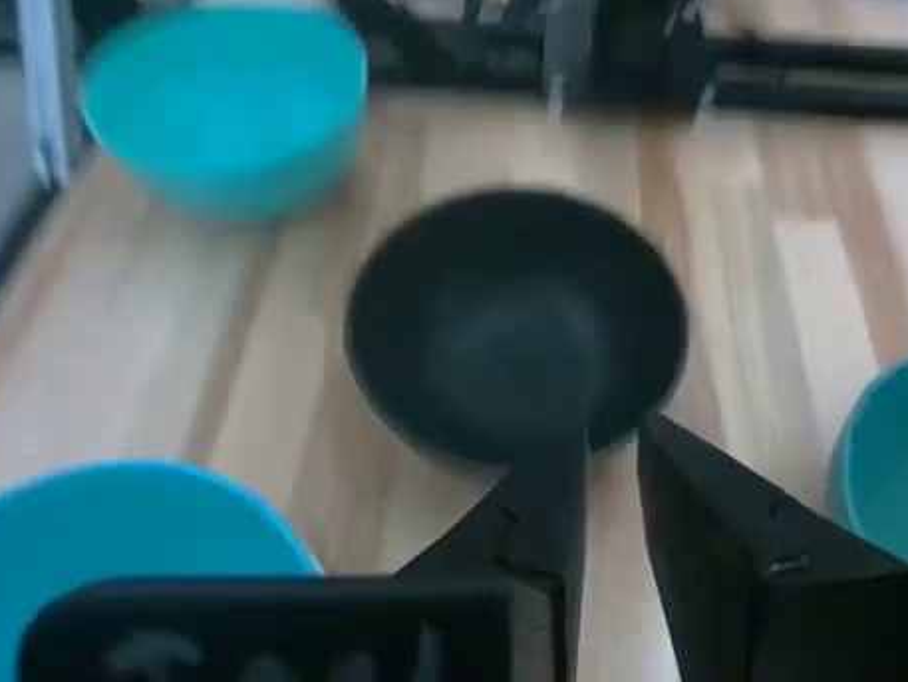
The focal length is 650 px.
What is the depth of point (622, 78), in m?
0.463
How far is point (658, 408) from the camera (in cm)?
27.3
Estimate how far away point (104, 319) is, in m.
0.350
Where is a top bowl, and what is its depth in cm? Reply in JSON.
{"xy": [517, 327], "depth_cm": 35.0}
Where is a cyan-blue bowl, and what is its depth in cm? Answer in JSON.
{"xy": [225, 84], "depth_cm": 40.5}
